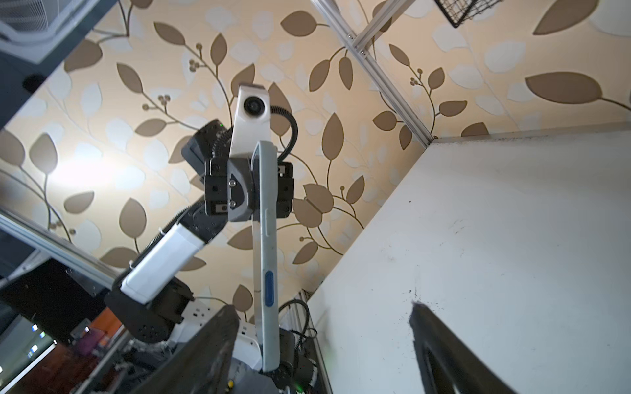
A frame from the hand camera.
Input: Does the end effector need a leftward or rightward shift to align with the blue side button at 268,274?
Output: left
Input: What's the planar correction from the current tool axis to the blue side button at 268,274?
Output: left by 35 mm and down by 21 mm
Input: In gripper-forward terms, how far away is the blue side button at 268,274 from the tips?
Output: 44 mm
